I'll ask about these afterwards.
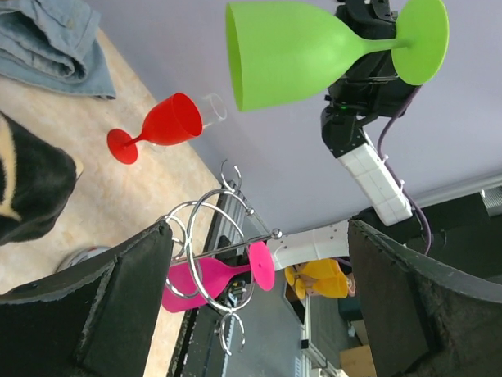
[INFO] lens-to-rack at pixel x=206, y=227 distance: 31.8 in
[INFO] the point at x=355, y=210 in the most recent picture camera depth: 40.6 in
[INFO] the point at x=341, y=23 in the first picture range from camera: 9.9 in
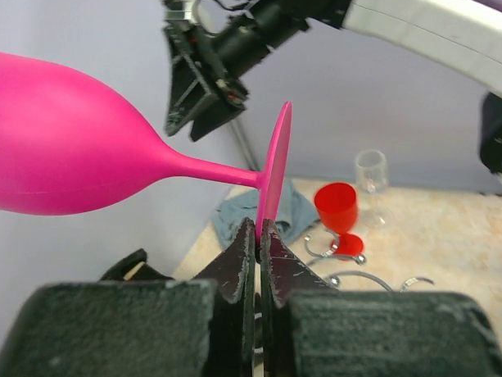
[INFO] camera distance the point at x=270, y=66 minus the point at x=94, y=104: 26.4 in
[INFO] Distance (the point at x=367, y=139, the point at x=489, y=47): 21.5 in
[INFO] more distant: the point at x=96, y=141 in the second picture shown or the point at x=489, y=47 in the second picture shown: the point at x=489, y=47 in the second picture shown
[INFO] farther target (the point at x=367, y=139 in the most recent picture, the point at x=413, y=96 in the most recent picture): the point at x=367, y=139 in the most recent picture
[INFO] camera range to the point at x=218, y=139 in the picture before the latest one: 35.6 in
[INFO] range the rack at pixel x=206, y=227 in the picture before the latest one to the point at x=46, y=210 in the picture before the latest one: 19.7 in
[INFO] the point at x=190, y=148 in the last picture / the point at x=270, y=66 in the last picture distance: 11.8 in
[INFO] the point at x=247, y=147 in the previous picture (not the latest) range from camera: 36.0 in
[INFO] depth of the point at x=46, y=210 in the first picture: 12.7 in
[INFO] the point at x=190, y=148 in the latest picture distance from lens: 34.4 in
